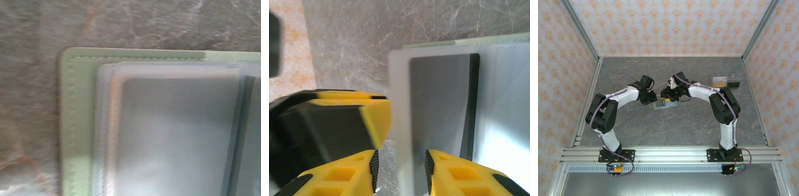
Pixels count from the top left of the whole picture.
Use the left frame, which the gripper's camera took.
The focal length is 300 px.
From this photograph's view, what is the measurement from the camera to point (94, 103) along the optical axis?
111mm

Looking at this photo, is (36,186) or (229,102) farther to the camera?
(229,102)

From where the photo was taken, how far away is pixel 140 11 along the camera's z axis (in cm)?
11.2

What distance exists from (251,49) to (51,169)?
3.97 inches

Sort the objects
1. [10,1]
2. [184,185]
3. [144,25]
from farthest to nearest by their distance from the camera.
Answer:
[184,185], [144,25], [10,1]

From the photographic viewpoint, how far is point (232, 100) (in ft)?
0.450

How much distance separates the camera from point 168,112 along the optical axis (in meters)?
0.124

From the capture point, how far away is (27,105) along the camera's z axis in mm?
101

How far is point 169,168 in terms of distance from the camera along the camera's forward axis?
12.9 cm

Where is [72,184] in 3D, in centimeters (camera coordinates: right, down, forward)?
(-2.3, 3.4, 11.5)

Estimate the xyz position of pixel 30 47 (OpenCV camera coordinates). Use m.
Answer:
(-0.034, -0.017, 0.098)

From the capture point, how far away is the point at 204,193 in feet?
0.458

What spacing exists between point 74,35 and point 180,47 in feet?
0.144

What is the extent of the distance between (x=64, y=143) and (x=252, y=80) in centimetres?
8.7

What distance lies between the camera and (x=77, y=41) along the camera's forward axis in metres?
0.104

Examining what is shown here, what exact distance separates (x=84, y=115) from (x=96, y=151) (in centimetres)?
1.6

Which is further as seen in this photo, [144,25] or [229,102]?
[229,102]
